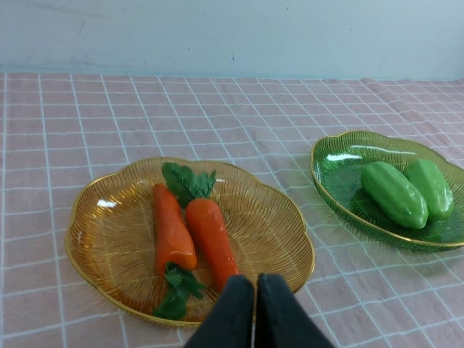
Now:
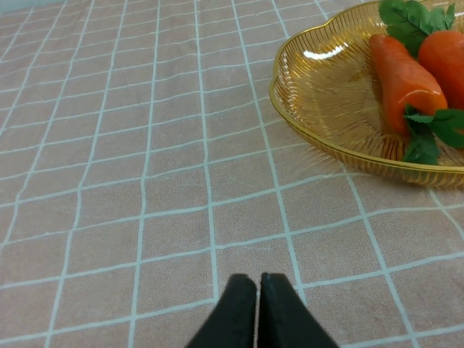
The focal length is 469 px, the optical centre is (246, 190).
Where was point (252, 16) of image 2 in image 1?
[60, 134]
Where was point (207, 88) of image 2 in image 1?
[9, 210]
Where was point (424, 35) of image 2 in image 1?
[191, 196]
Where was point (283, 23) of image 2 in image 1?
[87, 149]
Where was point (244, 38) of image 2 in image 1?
[50, 159]
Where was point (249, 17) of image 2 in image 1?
[57, 135]
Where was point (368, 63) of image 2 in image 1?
[151, 205]
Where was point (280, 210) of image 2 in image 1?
[62, 344]
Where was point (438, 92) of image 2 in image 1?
[190, 253]
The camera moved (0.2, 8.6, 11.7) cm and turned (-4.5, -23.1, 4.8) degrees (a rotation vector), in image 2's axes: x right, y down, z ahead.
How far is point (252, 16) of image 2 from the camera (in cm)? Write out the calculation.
Same point in image 1: (60, 134)
Lens distortion: small
Corrected for the turn = (60, 134) rotated by (4.5, 23.1, -4.8) degrees = (252, 108)
Shift in y = 108 - 16 = 92 px
Pixels from centre = 108 - 190 = -82 px
Depth = (focal length * move down - pixels from centre * move ahead) / shift = (469 * 8.6 - (-82) * 11.7) / 92 = (4033.4 - (-959.4)) / 92 = 4992.8 / 92 = 54.3 cm
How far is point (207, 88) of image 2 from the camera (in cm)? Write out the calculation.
Same point in image 1: (9, 210)
Lens distortion: small
Corrected for the turn = (9, 210) rotated by (4.5, 23.1, -4.8) degrees = (216, 183)
Shift in y = 183 - 88 = 95 px
Pixels from centre = 183 - 190 = -7 px
Depth = (focal length * move down - pixels from centre * move ahead) / shift = (469 * 8.6 - (-7) * 11.7) / 95 = (4033.4 - (-81.9)) / 95 = 4115.3 / 95 = 43.3 cm
